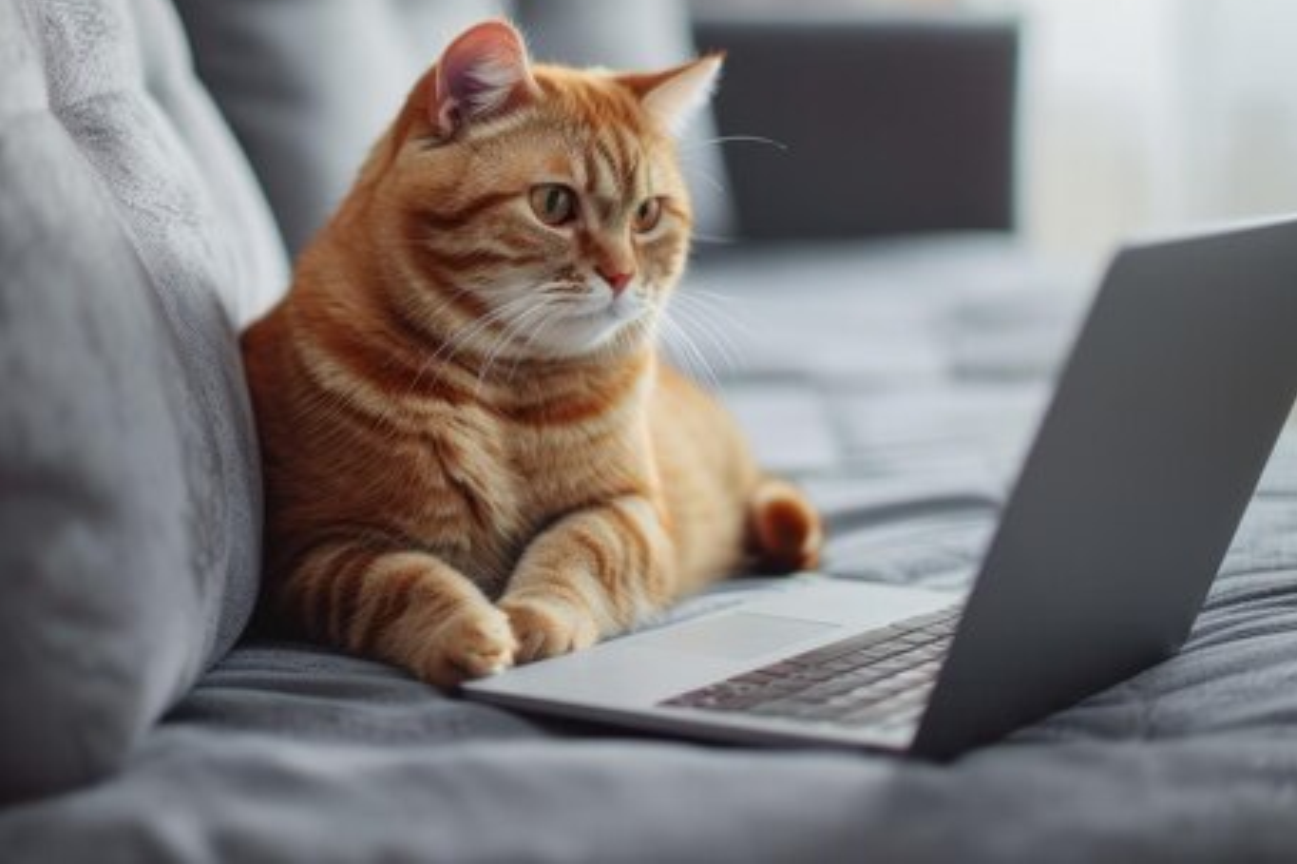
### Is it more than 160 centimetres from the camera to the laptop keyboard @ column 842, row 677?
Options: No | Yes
No

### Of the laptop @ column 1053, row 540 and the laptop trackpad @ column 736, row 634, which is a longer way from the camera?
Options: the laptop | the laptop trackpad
the laptop trackpad

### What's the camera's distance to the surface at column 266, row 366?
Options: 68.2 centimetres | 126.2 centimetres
126.2 centimetres

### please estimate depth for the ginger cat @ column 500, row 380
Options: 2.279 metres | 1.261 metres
1.261 metres

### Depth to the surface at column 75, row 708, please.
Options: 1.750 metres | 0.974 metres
0.974 metres

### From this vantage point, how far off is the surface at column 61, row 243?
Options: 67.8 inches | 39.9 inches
39.9 inches

